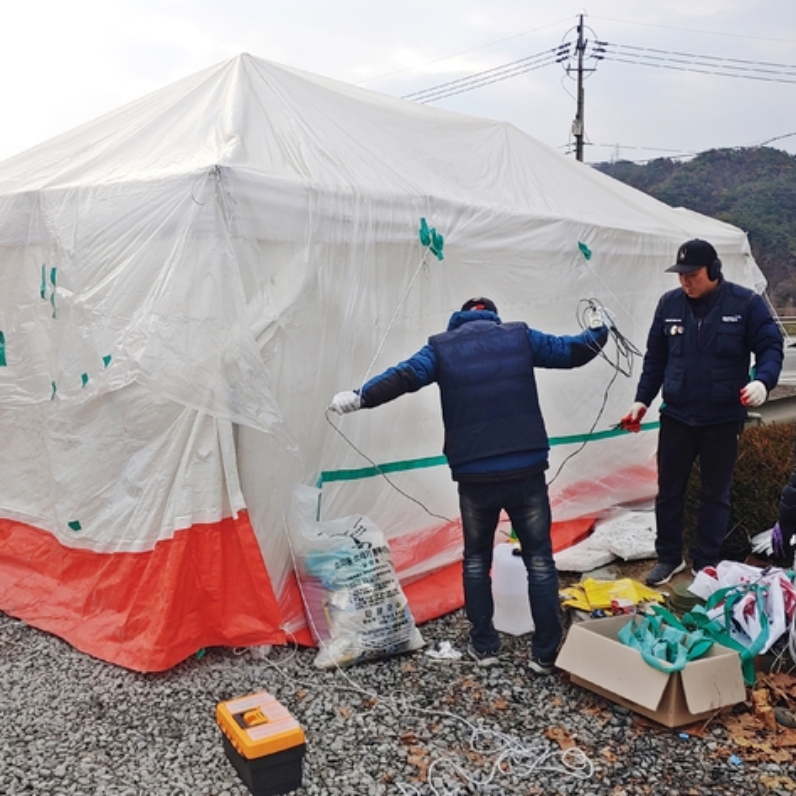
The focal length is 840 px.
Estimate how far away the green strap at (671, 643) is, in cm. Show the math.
Endpoints: (632, 617), (697, 659)
Physical span ≈ 31.9 cm
Span in the image = sqrt((697 - 632)^2 + (659 - 617)^2) = 77 px
Depth = focal length * physical span / span in the image = 840 * 31.9 / 77 = 348.0 cm
